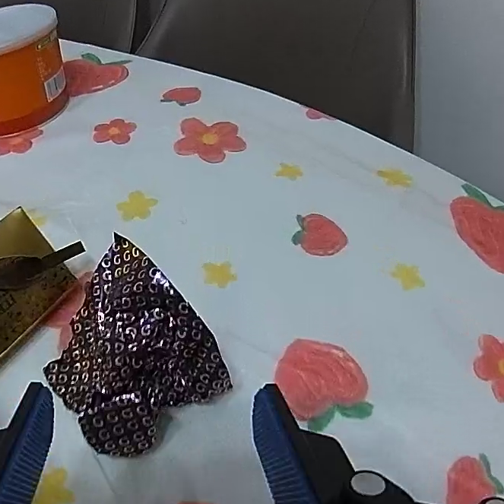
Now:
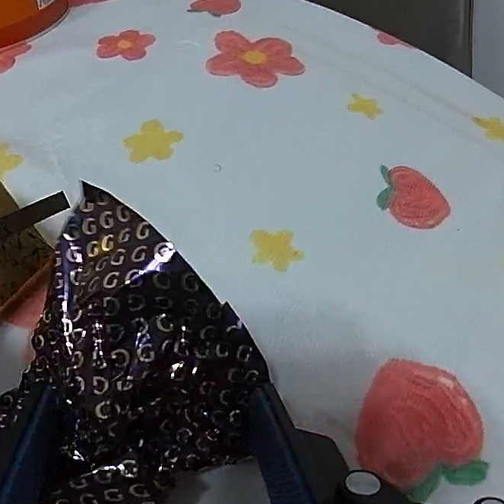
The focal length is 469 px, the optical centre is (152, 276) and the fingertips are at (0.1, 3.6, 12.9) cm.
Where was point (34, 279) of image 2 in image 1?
[65, 295]
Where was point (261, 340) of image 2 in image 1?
[211, 328]
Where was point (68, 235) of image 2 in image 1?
[103, 264]
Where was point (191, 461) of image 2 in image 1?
[171, 397]
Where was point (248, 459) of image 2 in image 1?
[208, 401]
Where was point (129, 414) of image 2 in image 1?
[134, 364]
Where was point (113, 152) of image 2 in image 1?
[110, 213]
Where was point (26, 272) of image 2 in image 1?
[59, 291]
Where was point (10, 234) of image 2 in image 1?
[49, 267]
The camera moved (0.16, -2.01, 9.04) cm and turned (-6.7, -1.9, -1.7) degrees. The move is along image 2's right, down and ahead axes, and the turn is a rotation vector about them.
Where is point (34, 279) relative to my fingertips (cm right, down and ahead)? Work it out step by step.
Match in image 1: (65, 295)
Lens distortion: small
Corrected for the turn = (65, 295) rotated by (6.7, 1.9, 1.7) degrees = (81, 238)
Disparity in x = 81 − 34 = 47 px
Pixels from centre = 81 − 152 = -71 px
Depth = (focal length × move right − pixels from centre × move ahead) ÷ disparity = (469 × 0.16 − (-71) × 9.04) ÷ 47 = (75.04 − (-641.84)) ÷ 47 = 716.88 ÷ 47 = 15.3 cm
Right of the camera = (x − centre x) × depth ÷ focal length = (34 − 152) × 15.3 ÷ 469 = -3.8 cm
Down from the camera = (y − centre y) × depth ÷ focal length = (279 − 276) × 15.3 ÷ 469 = 0.1 cm
From the fingertips = (right, down, depth) − fingertips = (-3.8, 0.1, 15.3) − (0.1, 3.6, 12.9) = (-3.9, -3.5, 2.4) cm
If I closed now, would that point be between the fingertips? no
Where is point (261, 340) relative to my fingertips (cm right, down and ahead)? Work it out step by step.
Match in image 1: (211, 328)
Lens distortion: small
Corrected for the turn = (211, 328) rotated by (6.7, 1.9, 1.7) degrees = (226, 275)
Disparity in y = 275 − 340 = -65 px
Pixels from centre = 275 − 276 = -1 px
Depth = (focal length × move down − pixels from centre × move ahead) ÷ disparity = (469 × (-2.01) − (-1) × 9.04) ÷ (-65) = (-942.69 − (-9.04)) ÷ (-65) = -933.65 ÷ (-65) = 14.4 cm
Right of the camera = (x − centre x) × depth ÷ focal length = (261 − 152) × 14.4 ÷ 469 = 3.3 cm
Down from the camera = (y − centre y) × depth ÷ focal length = (340 − 276) × 14.4 ÷ 469 = 2.0 cm
From the fingertips = (right, down, depth) − fingertips = (3.3, 2.0, 14.4) − (0.1, 3.6, 12.9) = (3.2, -1.6, 1.5) cm
If I closed now, would that point be between the fingertips? no
